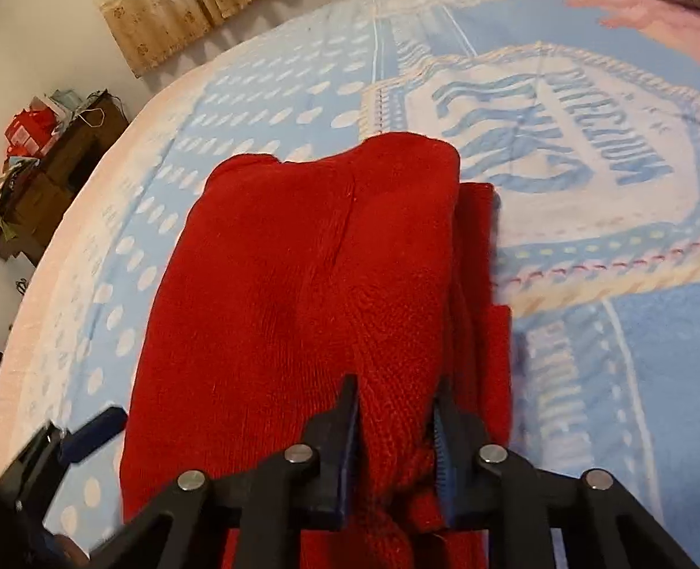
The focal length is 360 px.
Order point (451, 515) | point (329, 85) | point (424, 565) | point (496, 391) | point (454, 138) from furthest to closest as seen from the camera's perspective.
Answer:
point (329, 85) → point (454, 138) → point (496, 391) → point (424, 565) → point (451, 515)

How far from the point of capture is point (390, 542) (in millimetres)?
86

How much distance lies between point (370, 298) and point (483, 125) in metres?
0.20

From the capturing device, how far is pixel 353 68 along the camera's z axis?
15.54 inches

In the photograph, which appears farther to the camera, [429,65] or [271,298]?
[429,65]

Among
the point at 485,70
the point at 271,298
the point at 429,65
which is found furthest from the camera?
the point at 429,65

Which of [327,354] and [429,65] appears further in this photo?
[429,65]

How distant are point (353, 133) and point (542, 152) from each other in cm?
16.4

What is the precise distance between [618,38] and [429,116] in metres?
0.29

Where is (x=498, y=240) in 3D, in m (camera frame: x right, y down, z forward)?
(0.082, -0.025, 0.186)

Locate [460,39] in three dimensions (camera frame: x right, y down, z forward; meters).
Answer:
(0.127, -0.307, 0.350)

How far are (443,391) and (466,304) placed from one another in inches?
2.34

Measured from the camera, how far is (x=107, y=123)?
5.786 ft

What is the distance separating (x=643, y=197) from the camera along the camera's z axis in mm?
155

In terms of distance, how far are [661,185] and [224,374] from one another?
0.27 meters

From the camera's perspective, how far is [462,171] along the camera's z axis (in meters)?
0.23

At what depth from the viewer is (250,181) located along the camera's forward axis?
0.22 m

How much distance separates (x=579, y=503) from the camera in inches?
2.17

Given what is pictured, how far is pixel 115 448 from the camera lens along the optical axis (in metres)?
0.20

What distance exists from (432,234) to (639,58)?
0.36 metres

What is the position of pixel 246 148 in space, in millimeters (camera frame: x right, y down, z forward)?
(-120, -154, 374)

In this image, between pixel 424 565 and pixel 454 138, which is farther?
pixel 454 138

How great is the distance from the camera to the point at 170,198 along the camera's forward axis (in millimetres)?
404
